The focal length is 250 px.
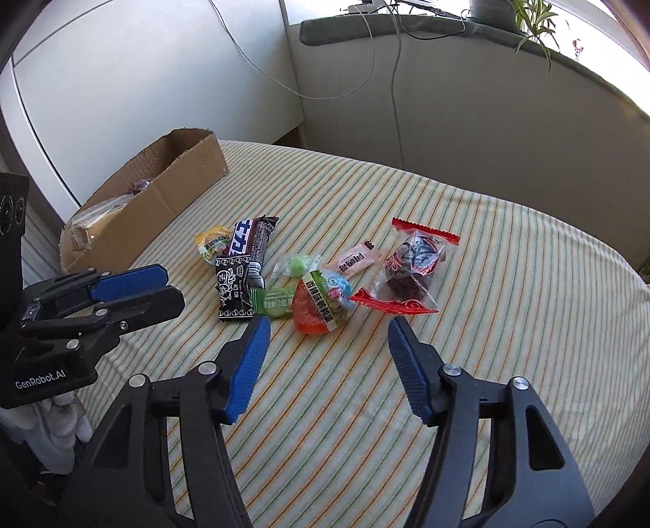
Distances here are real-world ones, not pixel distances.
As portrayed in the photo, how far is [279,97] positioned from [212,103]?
0.696 feet

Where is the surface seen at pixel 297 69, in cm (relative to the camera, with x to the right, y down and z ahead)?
(-8.1, -51.5, 54.8)

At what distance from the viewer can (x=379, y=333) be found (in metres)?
0.157

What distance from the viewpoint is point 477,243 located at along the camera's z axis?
184 mm

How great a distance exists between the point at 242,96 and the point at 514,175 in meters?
0.658

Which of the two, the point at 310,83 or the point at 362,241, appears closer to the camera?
the point at 362,241

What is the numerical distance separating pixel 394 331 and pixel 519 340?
110mm

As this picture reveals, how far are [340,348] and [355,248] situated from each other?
0.257 feet

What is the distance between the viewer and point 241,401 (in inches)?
2.77

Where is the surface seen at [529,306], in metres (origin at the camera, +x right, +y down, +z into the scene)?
(0.154, 0.039, 0.141)

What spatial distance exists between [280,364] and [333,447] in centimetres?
6.5

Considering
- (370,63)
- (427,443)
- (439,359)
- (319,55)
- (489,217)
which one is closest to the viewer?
(439,359)

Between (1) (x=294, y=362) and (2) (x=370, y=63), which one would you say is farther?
(2) (x=370, y=63)

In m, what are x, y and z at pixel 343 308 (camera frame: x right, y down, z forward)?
(0.011, 0.034, 0.159)

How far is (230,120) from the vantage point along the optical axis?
483 mm

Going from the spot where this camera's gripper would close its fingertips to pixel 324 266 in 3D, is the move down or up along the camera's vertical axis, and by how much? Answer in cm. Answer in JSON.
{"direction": "up", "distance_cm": 2.8}

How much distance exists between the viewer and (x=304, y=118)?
2.228 ft

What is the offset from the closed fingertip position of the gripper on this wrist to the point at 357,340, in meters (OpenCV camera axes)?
(0.019, 0.019, 0.027)

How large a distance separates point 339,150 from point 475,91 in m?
0.433

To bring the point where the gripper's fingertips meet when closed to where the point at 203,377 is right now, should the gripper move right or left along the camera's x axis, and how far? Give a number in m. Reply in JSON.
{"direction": "left", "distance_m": 0.041}

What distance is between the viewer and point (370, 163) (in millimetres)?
272

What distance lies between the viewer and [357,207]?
0.753ft

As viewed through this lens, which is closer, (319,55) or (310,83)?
(319,55)

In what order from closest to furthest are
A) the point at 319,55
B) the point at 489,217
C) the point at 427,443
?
the point at 427,443
the point at 489,217
the point at 319,55

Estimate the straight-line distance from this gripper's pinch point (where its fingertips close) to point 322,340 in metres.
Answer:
0.036

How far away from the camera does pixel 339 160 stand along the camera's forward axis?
28.4 cm

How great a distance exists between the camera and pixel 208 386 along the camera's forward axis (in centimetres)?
6.5
